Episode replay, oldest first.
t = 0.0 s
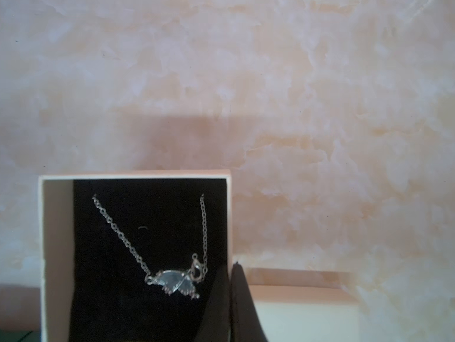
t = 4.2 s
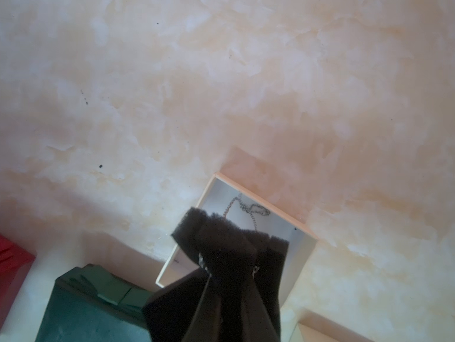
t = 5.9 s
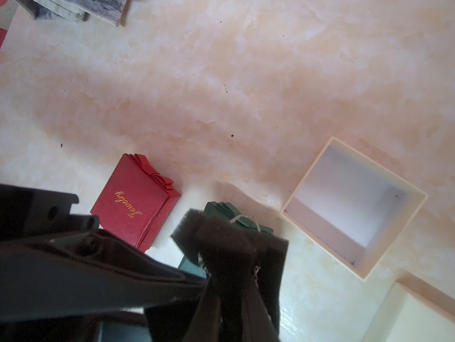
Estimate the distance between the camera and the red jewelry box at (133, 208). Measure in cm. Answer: 23.1 cm
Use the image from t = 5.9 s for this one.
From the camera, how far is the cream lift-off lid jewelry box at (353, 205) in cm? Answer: 20.0 cm
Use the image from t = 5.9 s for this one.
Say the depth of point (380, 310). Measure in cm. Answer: 18.6 cm
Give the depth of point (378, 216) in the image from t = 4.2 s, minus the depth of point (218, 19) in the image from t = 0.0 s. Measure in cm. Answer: -2.9 cm
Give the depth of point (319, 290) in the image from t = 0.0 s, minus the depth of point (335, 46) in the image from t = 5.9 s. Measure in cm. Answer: -5.4 cm
